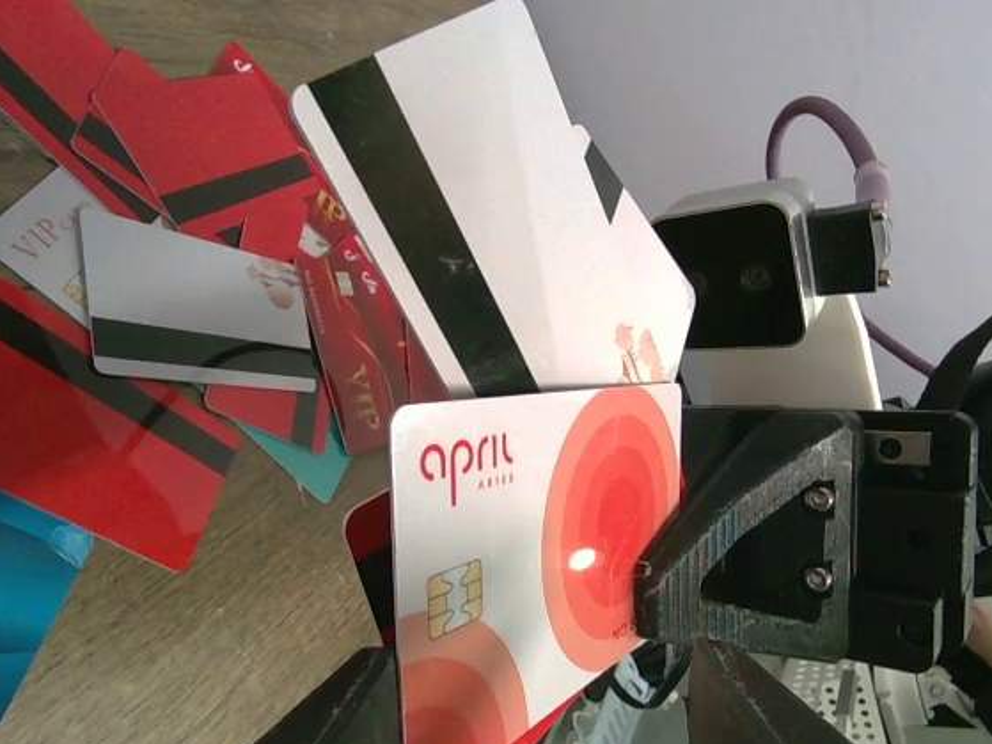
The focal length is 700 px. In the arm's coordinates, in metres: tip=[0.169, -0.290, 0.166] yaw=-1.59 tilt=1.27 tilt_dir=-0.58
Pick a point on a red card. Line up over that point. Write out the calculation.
Red card: pixel (38, 57)
Going straight down, the gripper lands at: (473, 694)
Error right in the image ~ -0.055 m
Error up in the image ~ 0.193 m
Image right, in the arm's axes = (cos(yaw), sin(yaw)) = (cos(-1.59), sin(-1.59)) = (-0.019, -1.000)
Image up, in the arm's axes = (-sin(yaw), cos(yaw)) = (1.000, -0.019)
Move = error right * image right + error up * image up = -0.055 * (-0.019, -1.000) + 0.193 * (1.000, -0.019) = (0.194, 0.051) m
Target = tip + move = (0.169, -0.290) + (0.194, 0.051) = (0.363, -0.239) m
Distance to move = sqrt(0.194**2 + 0.051**2) = 0.201 m
Lined up to begin with (within 0.02 m)? 0.201 >= 0.02, so no
